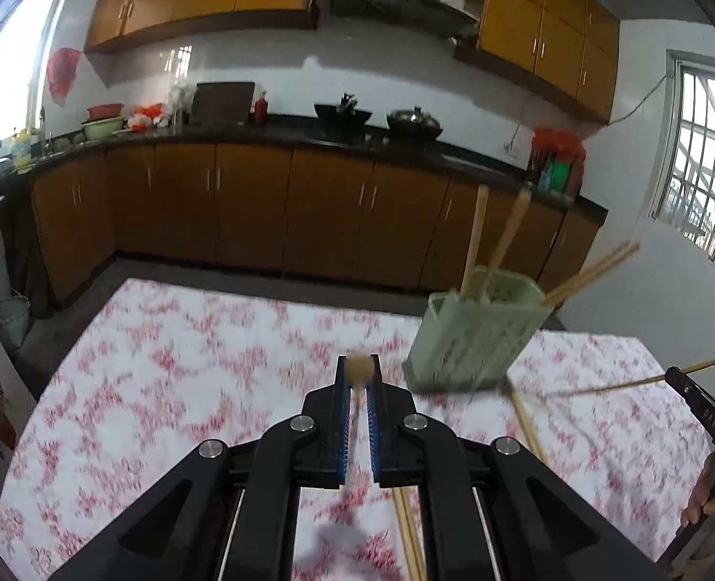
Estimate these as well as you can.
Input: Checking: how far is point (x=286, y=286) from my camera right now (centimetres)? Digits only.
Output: 157
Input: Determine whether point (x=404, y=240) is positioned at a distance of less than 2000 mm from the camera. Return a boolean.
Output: true
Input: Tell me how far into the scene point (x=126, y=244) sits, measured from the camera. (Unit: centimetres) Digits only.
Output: 141
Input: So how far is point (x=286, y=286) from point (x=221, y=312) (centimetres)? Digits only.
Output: 120
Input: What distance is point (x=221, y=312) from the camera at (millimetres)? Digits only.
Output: 383
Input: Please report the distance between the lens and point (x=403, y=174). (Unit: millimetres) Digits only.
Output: 1325
